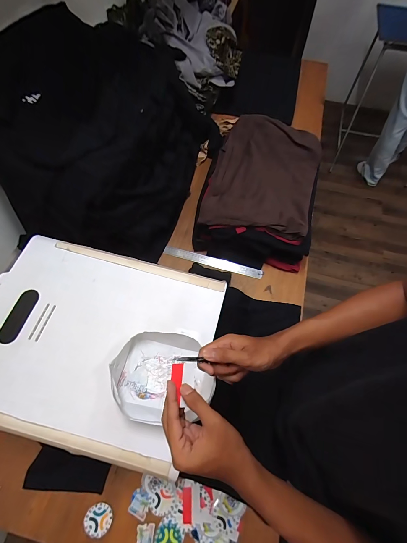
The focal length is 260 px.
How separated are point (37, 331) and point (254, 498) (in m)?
0.514

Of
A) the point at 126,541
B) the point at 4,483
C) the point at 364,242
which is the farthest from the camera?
the point at 364,242

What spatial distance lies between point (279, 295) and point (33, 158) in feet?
2.367

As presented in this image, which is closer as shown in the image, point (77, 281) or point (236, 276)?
point (77, 281)

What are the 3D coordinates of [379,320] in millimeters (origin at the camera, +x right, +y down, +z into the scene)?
(269, 75, 376)

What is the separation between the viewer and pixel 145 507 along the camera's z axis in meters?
0.548

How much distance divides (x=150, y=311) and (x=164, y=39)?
3.349 feet

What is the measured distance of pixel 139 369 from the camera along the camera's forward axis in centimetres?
51.8

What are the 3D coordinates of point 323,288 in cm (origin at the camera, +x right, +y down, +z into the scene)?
(78.2, 11.4, 162.4)

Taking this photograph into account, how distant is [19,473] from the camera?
23.36 inches

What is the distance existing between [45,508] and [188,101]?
3.974 feet

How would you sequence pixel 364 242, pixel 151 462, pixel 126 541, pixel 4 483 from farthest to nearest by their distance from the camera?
pixel 364 242, pixel 4 483, pixel 126 541, pixel 151 462

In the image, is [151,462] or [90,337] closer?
[151,462]

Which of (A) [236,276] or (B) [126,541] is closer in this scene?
(B) [126,541]

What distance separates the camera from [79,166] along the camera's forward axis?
60.4 centimetres

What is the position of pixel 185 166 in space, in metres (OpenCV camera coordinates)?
(-0.062, -0.370, 0.922)

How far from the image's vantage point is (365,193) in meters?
1.956

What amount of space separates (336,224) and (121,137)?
1.651 m

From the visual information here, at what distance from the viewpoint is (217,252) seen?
0.828 metres

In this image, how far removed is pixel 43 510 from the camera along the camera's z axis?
1.795 feet

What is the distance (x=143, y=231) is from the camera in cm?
75.7

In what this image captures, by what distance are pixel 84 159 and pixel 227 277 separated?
18.33 inches

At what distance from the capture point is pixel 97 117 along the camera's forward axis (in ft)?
2.148
